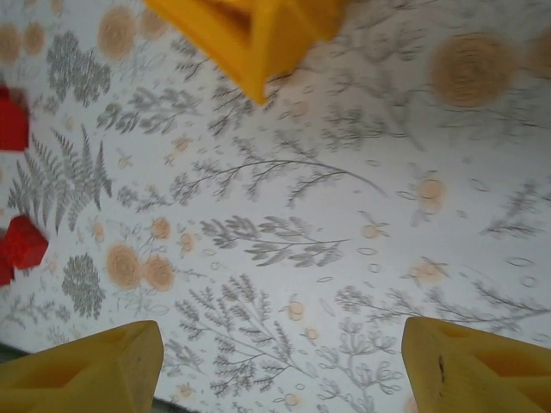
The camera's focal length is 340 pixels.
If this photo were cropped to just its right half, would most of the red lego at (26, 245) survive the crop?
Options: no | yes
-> no
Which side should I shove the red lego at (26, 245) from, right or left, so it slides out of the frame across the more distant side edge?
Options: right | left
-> left
